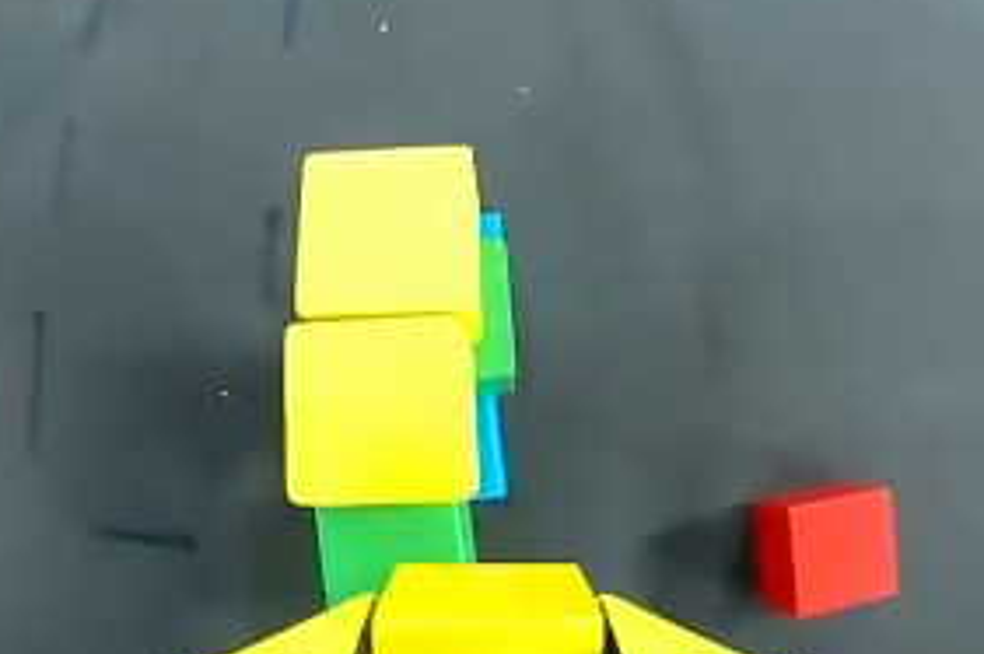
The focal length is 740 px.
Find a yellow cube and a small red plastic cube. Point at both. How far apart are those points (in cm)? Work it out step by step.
Yellow cube: pixel (386, 215), depth ≈ 12.7 cm
Small red plastic cube: pixel (821, 540), depth ≈ 16.8 cm
Offset across the image ≈ 12.6 cm
Depth offset = 16.8 - 12.7 = 4.1 cm
Distance = √(offset across the image² + depth offset²) = √(12.6² + 4.1²) = 13.3 cm
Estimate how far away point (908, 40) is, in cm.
23.0
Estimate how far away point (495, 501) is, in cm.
20.1
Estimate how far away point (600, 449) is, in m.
0.204
